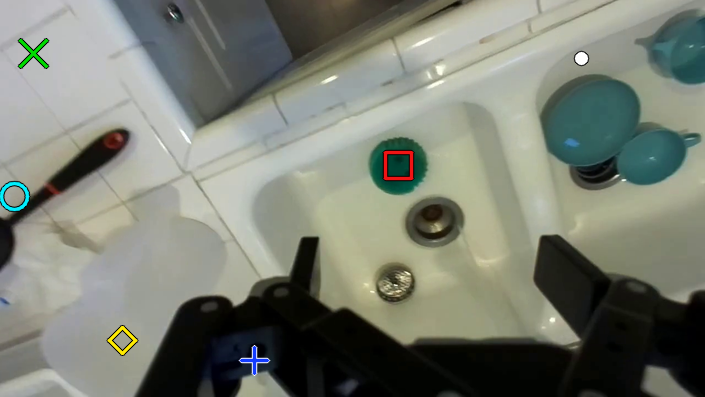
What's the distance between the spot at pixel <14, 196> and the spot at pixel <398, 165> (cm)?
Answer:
56
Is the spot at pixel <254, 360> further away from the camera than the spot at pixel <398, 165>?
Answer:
nope
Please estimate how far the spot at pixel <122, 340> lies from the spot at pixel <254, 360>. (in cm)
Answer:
54
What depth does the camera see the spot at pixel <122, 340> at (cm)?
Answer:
55
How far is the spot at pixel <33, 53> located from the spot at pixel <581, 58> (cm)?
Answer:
74
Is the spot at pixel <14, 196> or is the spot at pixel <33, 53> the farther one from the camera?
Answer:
spot at pixel <14, 196>
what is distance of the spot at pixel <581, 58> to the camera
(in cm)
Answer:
63
